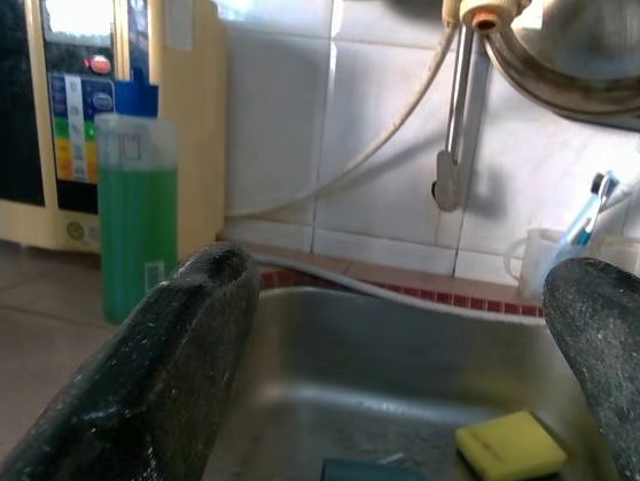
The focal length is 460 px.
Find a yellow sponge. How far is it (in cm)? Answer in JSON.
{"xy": [508, 449], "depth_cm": 47.6}
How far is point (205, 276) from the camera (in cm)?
7.9
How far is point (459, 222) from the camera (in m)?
0.587
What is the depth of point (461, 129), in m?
0.558
